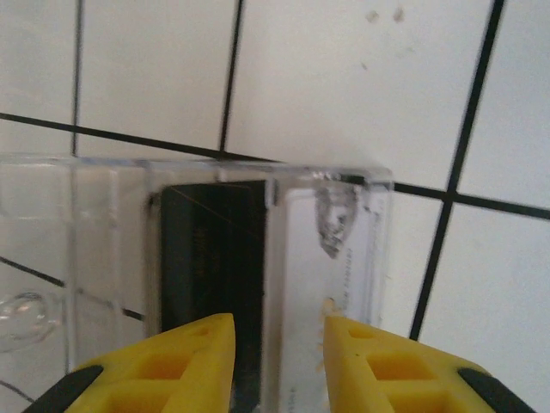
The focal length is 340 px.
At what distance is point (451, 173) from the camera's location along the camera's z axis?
126 mm

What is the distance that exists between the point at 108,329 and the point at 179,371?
0.525 ft

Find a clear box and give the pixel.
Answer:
(215, 163)

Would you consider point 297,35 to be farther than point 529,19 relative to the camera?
Yes

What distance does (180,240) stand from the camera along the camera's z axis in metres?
0.086

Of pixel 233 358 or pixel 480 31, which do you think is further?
pixel 480 31

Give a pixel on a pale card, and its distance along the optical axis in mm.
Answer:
(322, 284), 113 mm

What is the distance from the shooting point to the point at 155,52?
0.169m

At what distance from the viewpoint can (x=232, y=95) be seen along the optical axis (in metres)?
0.156

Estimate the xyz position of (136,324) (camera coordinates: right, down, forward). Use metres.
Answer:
(-0.080, 0.067, 0.196)

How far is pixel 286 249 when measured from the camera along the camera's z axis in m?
0.100

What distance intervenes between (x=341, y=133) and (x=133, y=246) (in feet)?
0.420

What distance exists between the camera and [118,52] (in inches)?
6.99

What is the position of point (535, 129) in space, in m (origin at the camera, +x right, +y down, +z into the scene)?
(0.089, -0.027, 0.114)

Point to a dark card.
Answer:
(210, 267)

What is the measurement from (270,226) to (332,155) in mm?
58

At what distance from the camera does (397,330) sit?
0.141m

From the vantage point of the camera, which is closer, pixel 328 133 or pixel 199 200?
pixel 199 200

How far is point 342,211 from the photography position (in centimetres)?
11.5

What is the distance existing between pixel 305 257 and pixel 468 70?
89mm
